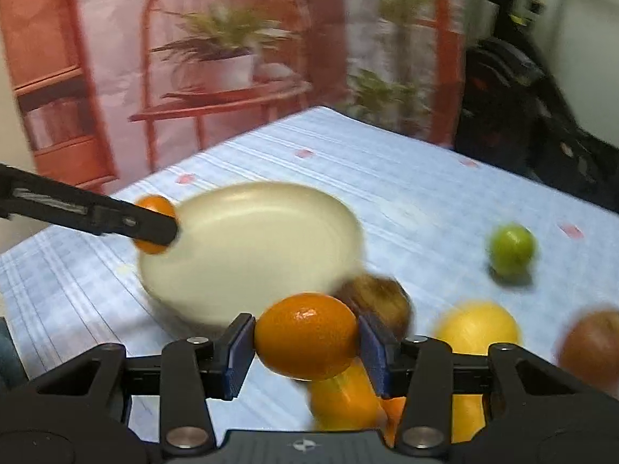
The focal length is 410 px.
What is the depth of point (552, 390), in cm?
6.9
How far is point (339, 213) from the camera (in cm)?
37.9
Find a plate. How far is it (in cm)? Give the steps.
Position in the image: (252, 245)
Edges: (142, 283), (354, 214)
Size in pixels = √((354 − 142)² + (283 − 214)²) = 223 px
Actual size ≈ 19.4 cm
Distance from the camera = focal length × actual size / size in pixels = 410 × 19.4 / 223 = 35.7 cm
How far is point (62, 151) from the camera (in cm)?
85.2
